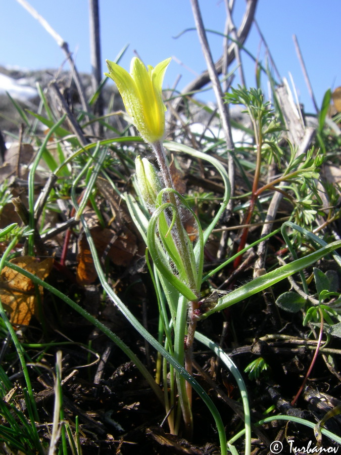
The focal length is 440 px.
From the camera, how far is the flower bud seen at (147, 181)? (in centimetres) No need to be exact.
~10 centimetres

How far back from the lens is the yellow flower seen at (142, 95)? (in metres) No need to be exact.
~0.10 metres

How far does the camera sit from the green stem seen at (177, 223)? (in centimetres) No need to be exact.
~10 centimetres

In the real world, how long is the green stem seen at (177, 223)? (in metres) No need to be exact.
~0.04 metres

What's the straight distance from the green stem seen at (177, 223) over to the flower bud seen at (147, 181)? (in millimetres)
~12 millimetres

